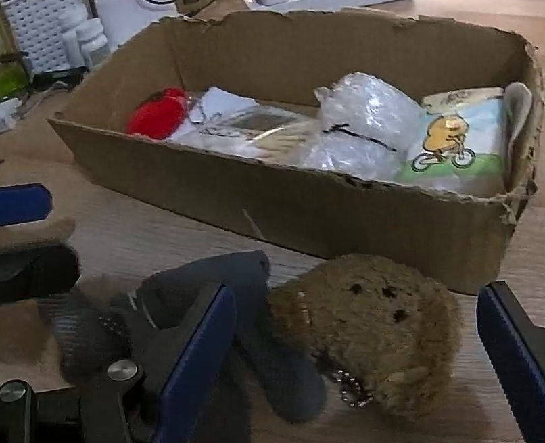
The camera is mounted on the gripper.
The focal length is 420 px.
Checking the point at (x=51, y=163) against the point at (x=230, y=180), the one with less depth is the point at (x=230, y=180).
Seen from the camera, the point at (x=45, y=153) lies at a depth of 0.333 meters.
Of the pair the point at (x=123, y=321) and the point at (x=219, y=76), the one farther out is the point at (x=219, y=76).
